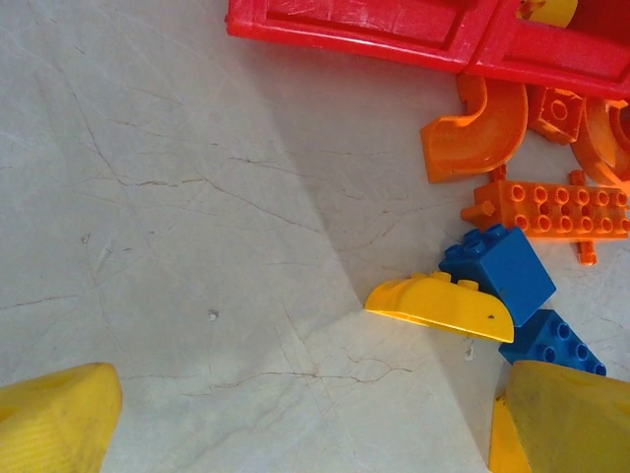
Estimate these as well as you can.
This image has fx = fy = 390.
Calculate the distance from the blue brick at 498,272 to the surface at 127,425. A rough figure will do. roughly 7 inches
What's the camera depth reading for the surface at 503,168? A rough figure will do. roughly 9 inches
how far apart the surface at 485,52 and the yellow curved lego at 441,306
A rough figure will do. roughly 5 inches
what's the real distance the surface at 503,168 to the surface at 158,441
A rough figure will do. roughly 9 inches
The yellow curved lego at 441,306 is less than 4 inches from camera, true? (yes/no) no
Check: the surface at 94,285 nearer than 4 inches to camera? (yes/no) no
